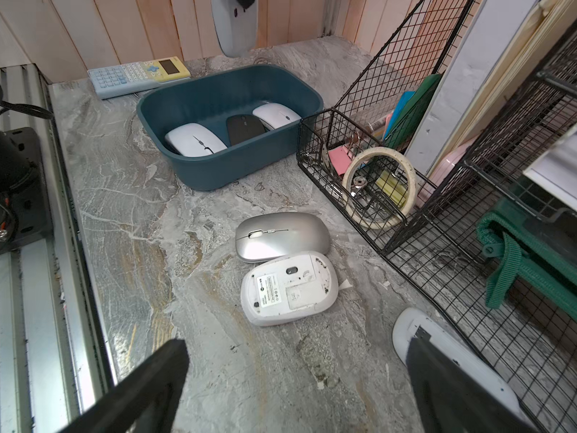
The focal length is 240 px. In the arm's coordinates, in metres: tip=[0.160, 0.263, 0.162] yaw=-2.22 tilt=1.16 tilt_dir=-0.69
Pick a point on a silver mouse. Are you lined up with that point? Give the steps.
Silver mouse: at (273, 235)
Spot straight below the gripper: (285, 394)
Offset right in the picture ≈ -0.021 m
Offset up in the picture ≈ 0.137 m
Picture right, in the arm's axes = (cos(yaw), sin(yaw)) = (cos(-2.22), sin(-2.22)) = (-0.605, -0.797)
Picture up, in the arm's axes = (-sin(yaw), cos(yaw)) = (0.797, -0.605)
Move = offset right × picture right + offset up × picture up = -0.021 × (-0.605, -0.797) + 0.137 × (0.797, -0.605) = (0.122, -0.066) m
Target = tip + move = (0.160, 0.263) + (0.122, -0.066) = (0.282, 0.197) m
Length of the move = √(0.122² + (-0.066)²) = 0.139 m
Lined up (within 0.02 m)? 0.139 ≥ 0.02, so no
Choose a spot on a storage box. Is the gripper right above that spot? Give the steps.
Storage box: at (206, 100)
Spot straight below the gripper: (285, 394)
Offset right in the picture ≈ -0.145 m
Offset up in the picture ≈ 0.355 m
Picture right, in the arm's axes = (cos(yaw), sin(yaw)) = (cos(-2.22), sin(-2.22)) = (-0.605, -0.797)
Picture up, in the arm's axes = (-sin(yaw), cos(yaw)) = (0.797, -0.605)
Move = offset right × picture right + offset up × picture up = -0.145 × (-0.605, -0.797) + 0.355 × (0.797, -0.605) = (0.371, -0.099) m
Target = tip + move = (0.160, 0.263) + (0.371, -0.099) = (0.531, 0.164) m
Length of the move = √(0.371² + (-0.099)²) = 0.384 m
Lined up (within 0.02 m)? 0.384 ≥ 0.02, so no
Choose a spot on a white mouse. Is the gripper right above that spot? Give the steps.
White mouse: at (191, 139)
Spot straight below the gripper: (285, 394)
Offset right in the picture ≈ -0.152 m
Offset up in the picture ≈ 0.283 m
Picture right, in the arm's axes = (cos(yaw), sin(yaw)) = (cos(-2.22), sin(-2.22)) = (-0.605, -0.797)
Picture up, in the arm's axes = (-sin(yaw), cos(yaw)) = (0.797, -0.605)
Move = offset right × picture right + offset up × picture up = -0.152 × (-0.605, -0.797) + 0.283 × (0.797, -0.605) = (0.318, -0.050) m
Target = tip + move = (0.160, 0.263) + (0.318, -0.050) = (0.478, 0.213) m
Length of the move = √(0.318² + (-0.050)²) = 0.322 m
Lined up (within 0.02 m)? 0.322 ≥ 0.02, so no
